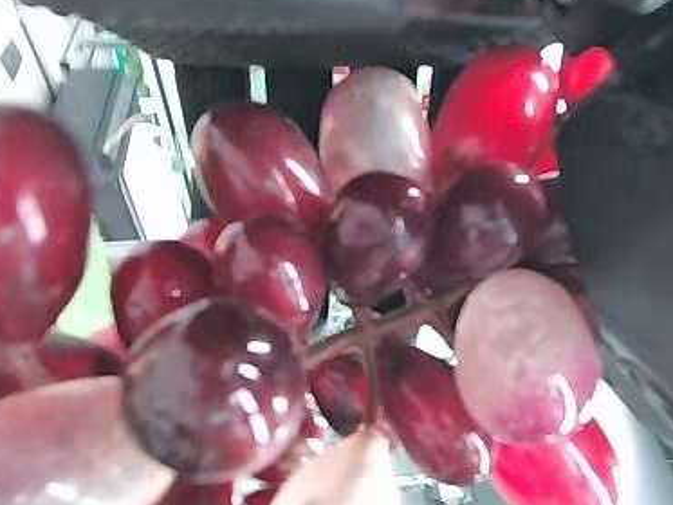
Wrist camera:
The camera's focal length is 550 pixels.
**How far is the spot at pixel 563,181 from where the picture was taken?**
approx. 7.7 cm

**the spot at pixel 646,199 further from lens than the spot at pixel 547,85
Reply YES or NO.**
NO

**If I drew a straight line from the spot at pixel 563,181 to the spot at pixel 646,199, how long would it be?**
approx. 1.3 cm

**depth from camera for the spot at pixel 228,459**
approx. 6.8 cm

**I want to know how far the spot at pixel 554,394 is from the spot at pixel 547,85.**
approx. 5.1 cm

